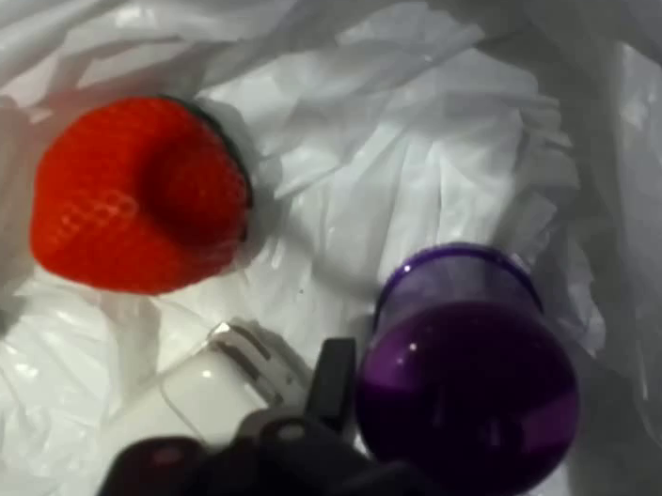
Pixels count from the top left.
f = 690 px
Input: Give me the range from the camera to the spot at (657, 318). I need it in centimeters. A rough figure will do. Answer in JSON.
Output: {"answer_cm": 17}
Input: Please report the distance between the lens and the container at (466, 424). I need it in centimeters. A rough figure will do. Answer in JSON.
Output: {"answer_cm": 12}
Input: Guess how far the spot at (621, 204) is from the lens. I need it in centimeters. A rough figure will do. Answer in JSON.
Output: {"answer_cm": 17}
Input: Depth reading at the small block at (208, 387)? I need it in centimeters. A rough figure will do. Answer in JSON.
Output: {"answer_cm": 17}
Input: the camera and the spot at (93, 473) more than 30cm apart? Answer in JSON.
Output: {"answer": false}
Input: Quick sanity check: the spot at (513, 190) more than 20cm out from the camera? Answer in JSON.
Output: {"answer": false}
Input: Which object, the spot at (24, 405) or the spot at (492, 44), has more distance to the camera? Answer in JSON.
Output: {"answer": "spot at (24, 405)"}
